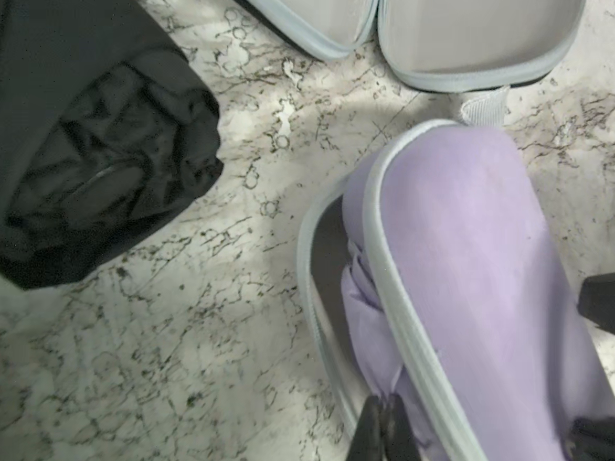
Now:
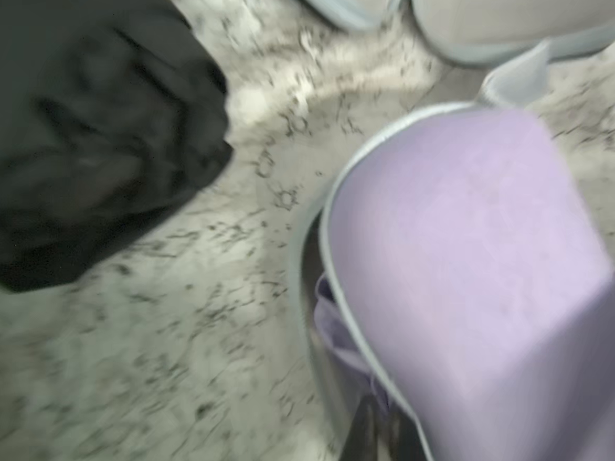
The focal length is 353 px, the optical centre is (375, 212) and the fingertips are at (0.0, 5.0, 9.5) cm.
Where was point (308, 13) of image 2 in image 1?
[289, 46]
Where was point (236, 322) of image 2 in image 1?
[224, 318]
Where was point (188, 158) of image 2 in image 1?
[184, 171]
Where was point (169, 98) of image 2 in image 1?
[169, 119]
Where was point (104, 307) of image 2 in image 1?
[104, 305]
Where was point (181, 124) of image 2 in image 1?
[178, 141]
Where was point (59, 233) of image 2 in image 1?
[70, 236]
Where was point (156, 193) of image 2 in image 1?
[154, 201]
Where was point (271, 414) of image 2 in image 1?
[256, 402]
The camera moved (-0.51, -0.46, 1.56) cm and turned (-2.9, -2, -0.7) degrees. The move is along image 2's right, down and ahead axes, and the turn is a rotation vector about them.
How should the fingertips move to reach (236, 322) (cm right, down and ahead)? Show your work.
In image 1: (224, 318)
Lens distortion: small
With the camera's turn undone = (224, 318) rotated by (2.9, 2, 0.7) degrees = (239, 296)
Parallax in y = 296 − 322 = -26 px
Pixels from centre = 296 − 212 = 84 px
Depth = (focal length × move down − pixels from centre × move ahead) ÷ parallax = (353 × (-0.46) − 84 × 1.56) ÷ (-26) = (-162.38 − 131.04) ÷ (-26) = -293.42 ÷ (-26) = 11.3 cm
Right of the camera ≈ -4.4 cm
Down from the camera ≈ 3.3 cm
From the fingertips = (right, down, depth) − fingertips = (-4.4, 3.3, 11.3) − (0.0, 5.0, 9.5) = (-4.4, -1.7, 1.8) cm
Between the fingers? no
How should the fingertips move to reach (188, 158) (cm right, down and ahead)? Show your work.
In image 1: (184, 171)
Lens distortion: small
With the camera's turn undone = (184, 171) rotated by (2.9, 2, 0.7) degrees = (199, 151)
Parallax in x = 199 − 188 = 11 px
Pixels from centre = 199 − 375 = -176 px
Depth = (focal length × move right − pixels from centre × move ahead) ÷ parallax = (353 × (-0.51) − (-176) × 1.56) ÷ 11 = (-180.03 − (-274.56)) ÷ 11 = 94.53 ÷ 11 = 8.6 cm
Right of the camera = (x − centre x) × depth ÷ focal length = (188 − 375) × 8.6 ÷ 353 = -4.6 cm
Down from the camera = (y − centre y) × depth ÷ focal length = (158 − 212) × 8.6 ÷ 353 = -1.3 cm
From the fingertips = (right, down, depth) − fingertips = (-4.6, -1.3, 8.6) − (0.0, 5.0, 9.5) = (-4.6, -6.3, -0.9) cm
Between the fingers? no
